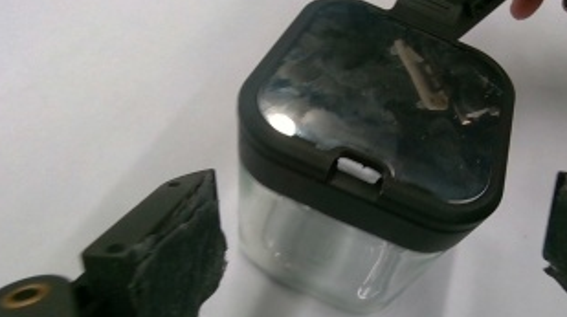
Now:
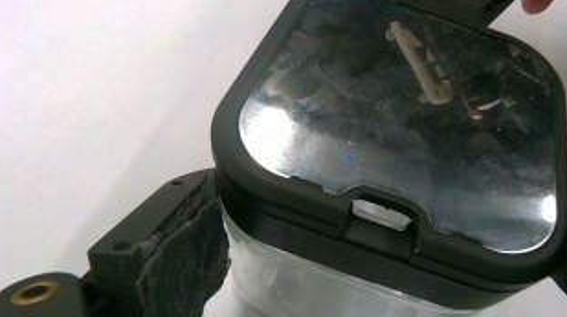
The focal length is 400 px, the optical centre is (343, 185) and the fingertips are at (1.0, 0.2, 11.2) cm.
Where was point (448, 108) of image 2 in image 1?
[416, 98]
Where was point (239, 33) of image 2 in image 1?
[257, 34]
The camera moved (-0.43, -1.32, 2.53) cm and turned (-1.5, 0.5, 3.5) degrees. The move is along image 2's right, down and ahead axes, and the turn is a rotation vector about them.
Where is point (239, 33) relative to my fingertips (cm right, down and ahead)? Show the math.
In image 1: (257, 34)
Lens distortion: small
Corrected for the turn = (257, 34) rotated by (1.5, -0.5, -3.5) degrees = (243, 27)
Shift in y = 27 − 33 = -6 px, too small to triangulate
Depth ≈ 22.1 cm
Right of the camera = (x − centre x) × depth / focal length = (239 − 343) × 22.1 / 400 = -5.7 cm
Down from the camera = (y − centre y) × depth / focal length = (33 − 185) × 22.1 / 400 = -8.4 cm
Offset = (right, down, depth) − fingertips = (-5.7, -8.4, 22.1) − (1.0, 0.2, 11.2) = (-6.7, -8.6, 10.9) cm
If I closed now, would that point be between the fingertips? no
